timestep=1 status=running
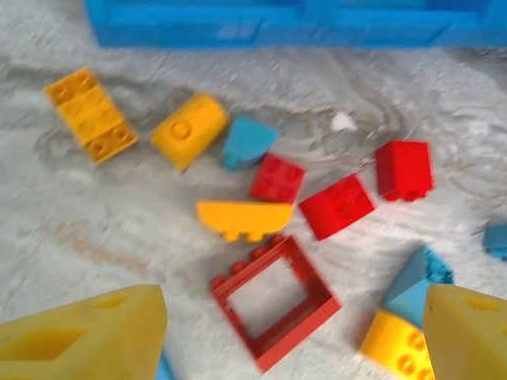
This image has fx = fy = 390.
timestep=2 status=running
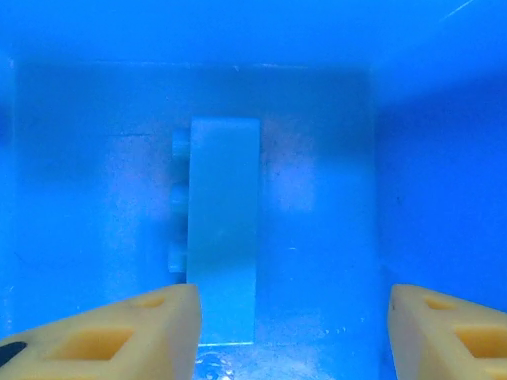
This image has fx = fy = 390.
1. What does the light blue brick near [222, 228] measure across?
18 mm
